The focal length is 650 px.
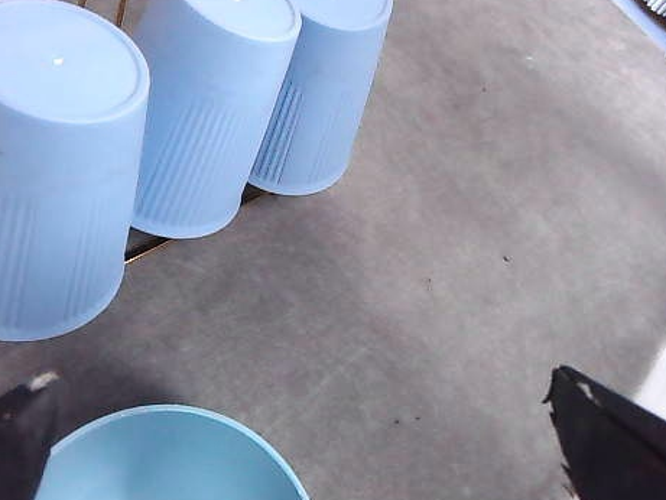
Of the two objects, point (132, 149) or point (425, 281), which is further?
point (425, 281)

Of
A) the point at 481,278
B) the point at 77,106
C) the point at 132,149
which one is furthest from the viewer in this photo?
the point at 481,278

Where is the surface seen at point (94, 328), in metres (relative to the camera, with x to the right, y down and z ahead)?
(-0.117, 0.039, 0.320)

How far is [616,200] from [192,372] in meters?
0.442

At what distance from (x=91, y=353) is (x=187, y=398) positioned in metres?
0.051

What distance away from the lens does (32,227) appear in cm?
21.1

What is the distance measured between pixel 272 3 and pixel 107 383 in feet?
0.617

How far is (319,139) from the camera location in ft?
1.105

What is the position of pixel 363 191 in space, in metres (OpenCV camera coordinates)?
(0.021, -0.041, 0.463)

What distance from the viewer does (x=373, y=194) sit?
46.6 centimetres

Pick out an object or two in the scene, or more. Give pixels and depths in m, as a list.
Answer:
- bowl (181, 492): 0.277 m

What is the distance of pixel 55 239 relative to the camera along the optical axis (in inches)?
8.54

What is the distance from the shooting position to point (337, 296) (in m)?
0.400

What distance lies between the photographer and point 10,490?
0.103 meters

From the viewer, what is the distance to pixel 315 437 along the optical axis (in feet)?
1.125

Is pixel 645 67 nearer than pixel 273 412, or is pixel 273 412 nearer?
pixel 273 412

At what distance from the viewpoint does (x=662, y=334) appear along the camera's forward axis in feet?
1.733

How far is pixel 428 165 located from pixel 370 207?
0.268 feet
